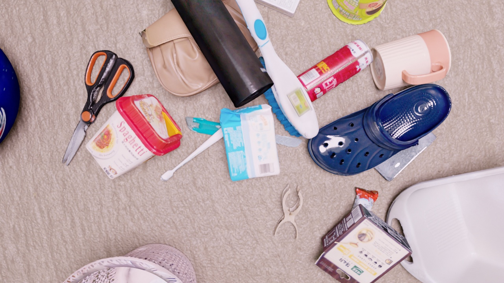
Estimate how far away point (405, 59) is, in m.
0.567
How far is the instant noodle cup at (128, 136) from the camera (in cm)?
62.7
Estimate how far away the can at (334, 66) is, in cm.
63.7
